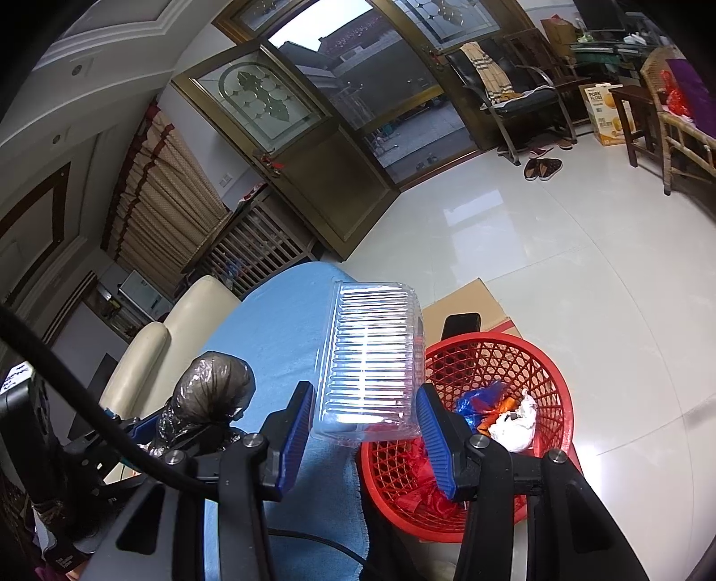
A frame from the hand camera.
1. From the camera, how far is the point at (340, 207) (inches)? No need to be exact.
I'd say 81 inches.
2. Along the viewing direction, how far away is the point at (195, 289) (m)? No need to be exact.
It's roughly 1.07 meters from the lens.
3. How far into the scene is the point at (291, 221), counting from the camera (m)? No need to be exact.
I'd say 2.16 meters.
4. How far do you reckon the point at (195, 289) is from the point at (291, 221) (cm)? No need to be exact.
roughly 129 centimeters
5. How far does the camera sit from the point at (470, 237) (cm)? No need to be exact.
Approximately 137 centimeters.
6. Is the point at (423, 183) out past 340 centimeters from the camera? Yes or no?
No.
